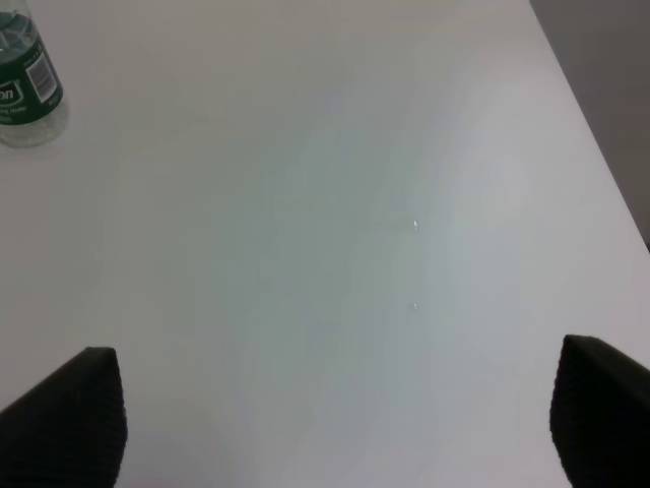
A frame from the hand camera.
How do I get my jaws over to the bottle at x=33, y=102? Need all three directions. (in m)
left by 0.206 / up by 0.003 / forward by 0.341
